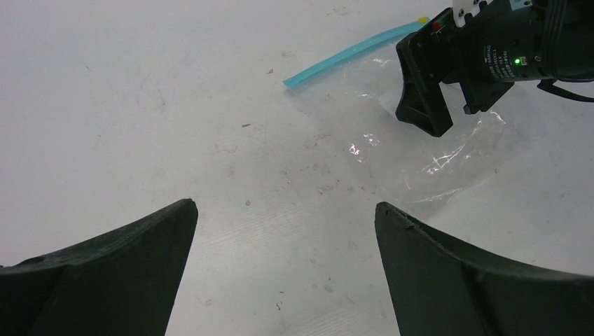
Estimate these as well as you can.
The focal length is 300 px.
Question: Does the bag located at x=420, y=161 appear deeper in the image than pixel x=467, y=21? Yes or no?
Answer: Yes.

Question: Farther one, pixel x=500, y=115 or pixel x=440, y=27? Reply in plain English.
Answer: Of pixel x=500, y=115 and pixel x=440, y=27, the more remote from the camera is pixel x=500, y=115.

Question: Report the depth value at pixel x=527, y=89. (in millimeters) Reply in plain English.
Answer: The distance between the lens and pixel x=527, y=89 is 445 mm.

Question: Give an estimate of the distance between the bag located at x=420, y=161 and pixel x=467, y=21. (in millimeters) Reply in plain English.
Answer: The estimated distance from pixel x=467, y=21 to the bag located at x=420, y=161 is 196 mm.

Question: how far between pixel x=527, y=89 and pixel x=553, y=111
(in millimeters) Reply in plain English.
Answer: A straight line from pixel x=527, y=89 to pixel x=553, y=111 would be 47 mm long.

Question: does pixel x=94, y=59 sit further than 1000 mm away from the lens
Yes or no?
Answer: No.

